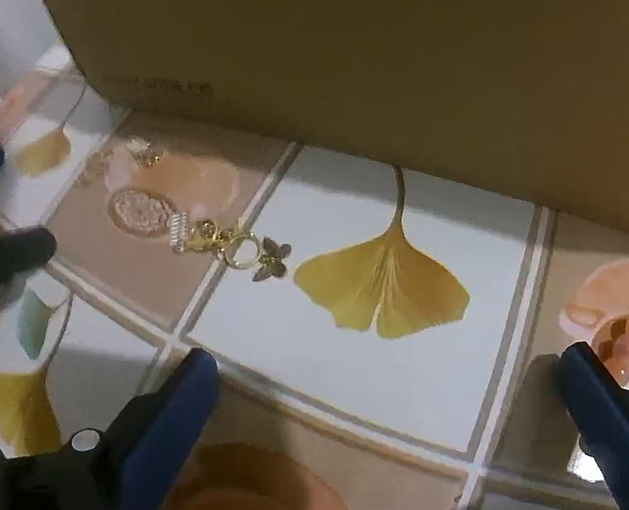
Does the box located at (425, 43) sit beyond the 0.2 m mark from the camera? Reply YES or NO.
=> NO
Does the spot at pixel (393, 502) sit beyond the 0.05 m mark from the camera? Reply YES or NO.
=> YES
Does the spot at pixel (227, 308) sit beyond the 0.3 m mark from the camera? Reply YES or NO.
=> NO
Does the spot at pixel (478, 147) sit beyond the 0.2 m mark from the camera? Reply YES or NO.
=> NO
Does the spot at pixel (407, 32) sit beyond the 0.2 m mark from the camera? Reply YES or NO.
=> NO
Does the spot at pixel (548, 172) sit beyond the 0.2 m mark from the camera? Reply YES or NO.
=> NO
